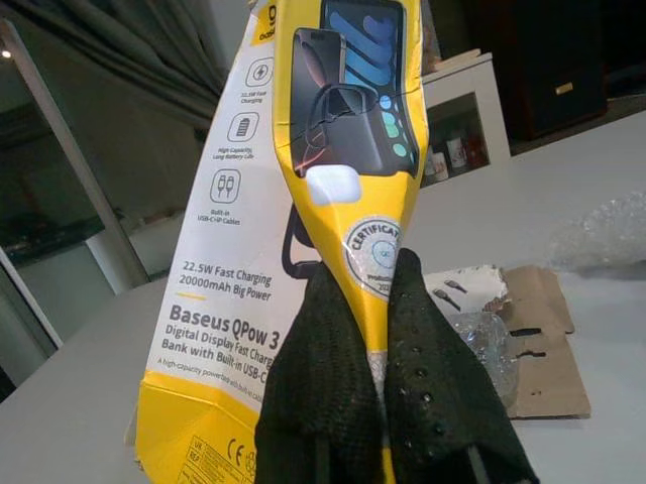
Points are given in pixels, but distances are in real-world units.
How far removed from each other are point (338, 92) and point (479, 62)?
116.1 cm

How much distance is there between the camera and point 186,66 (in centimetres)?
127.4

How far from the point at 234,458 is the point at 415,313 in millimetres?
92

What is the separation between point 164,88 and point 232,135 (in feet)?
4.333

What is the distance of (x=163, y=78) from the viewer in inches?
50.35

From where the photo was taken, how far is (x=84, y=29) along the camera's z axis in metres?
1.203

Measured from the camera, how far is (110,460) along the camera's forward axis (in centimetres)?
33.1

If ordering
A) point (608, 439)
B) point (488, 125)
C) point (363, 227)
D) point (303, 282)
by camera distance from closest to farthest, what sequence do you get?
point (363, 227) < point (303, 282) < point (608, 439) < point (488, 125)

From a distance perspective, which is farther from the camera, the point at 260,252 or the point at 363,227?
the point at 260,252

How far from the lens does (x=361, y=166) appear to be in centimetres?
8.7

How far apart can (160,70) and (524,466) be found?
4.723ft

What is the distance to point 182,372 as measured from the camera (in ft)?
0.459

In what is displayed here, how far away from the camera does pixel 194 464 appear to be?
0.136m

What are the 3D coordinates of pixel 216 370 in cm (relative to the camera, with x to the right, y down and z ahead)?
(-3.7, 4.2, 13.5)

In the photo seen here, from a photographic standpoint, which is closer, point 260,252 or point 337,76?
point 337,76

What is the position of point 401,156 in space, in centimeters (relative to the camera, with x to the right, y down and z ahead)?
(1.6, -1.8, 8.8)

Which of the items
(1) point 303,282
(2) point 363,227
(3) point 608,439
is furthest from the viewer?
(3) point 608,439

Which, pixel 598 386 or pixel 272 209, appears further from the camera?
pixel 598 386

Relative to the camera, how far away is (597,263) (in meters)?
0.347

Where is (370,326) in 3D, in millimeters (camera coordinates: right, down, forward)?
(7, 14, 70)

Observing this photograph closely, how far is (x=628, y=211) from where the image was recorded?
328 mm

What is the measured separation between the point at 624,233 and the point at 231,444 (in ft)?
1.135

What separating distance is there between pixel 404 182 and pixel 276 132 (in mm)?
34
